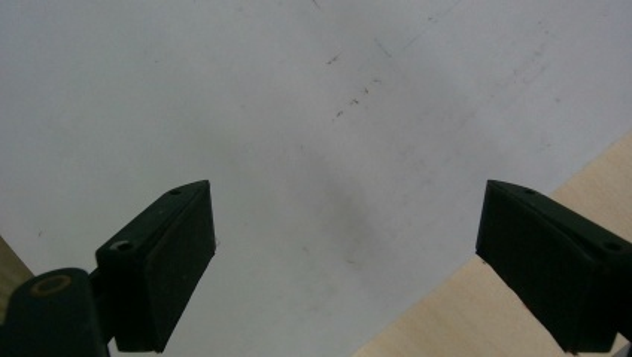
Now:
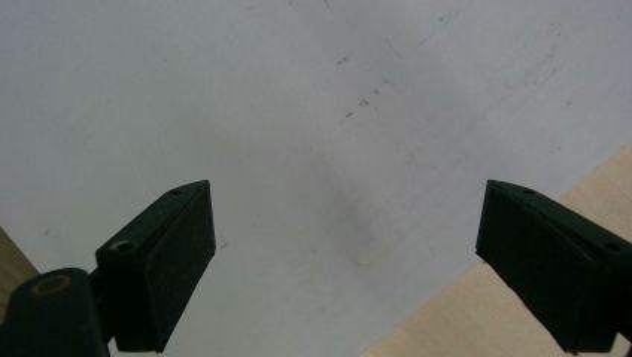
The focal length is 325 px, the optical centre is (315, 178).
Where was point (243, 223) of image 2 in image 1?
[236, 223]
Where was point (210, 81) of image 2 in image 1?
[202, 82]
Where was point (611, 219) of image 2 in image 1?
[602, 215]
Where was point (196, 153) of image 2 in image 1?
[188, 154]
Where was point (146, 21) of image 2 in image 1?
[138, 24]
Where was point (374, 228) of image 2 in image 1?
[366, 226]
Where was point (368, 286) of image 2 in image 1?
[361, 284]
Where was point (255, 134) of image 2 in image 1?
[247, 134]
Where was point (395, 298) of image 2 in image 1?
[388, 295]
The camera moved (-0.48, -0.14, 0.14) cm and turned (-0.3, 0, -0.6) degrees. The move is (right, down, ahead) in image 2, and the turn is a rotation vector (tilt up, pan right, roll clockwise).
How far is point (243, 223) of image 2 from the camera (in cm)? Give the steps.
In image 1: (236, 223)
Lens distortion: small
Without the rotation = (236, 223) rotated by (0.3, 0, 0.6) degrees = (236, 220)
Shift in x = 236 - 243 = -7 px, too small to triangulate
Depth by eye ≈ 19.3 cm
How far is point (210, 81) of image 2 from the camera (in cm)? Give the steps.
In image 1: (202, 82)
Lens distortion: small
Without the rotation = (202, 82) rotated by (0.3, 0, 0.6) degrees = (203, 79)
Shift in x = 203 - 210 = -7 px, too small to triangulate
Depth by eye ≈ 19.2 cm
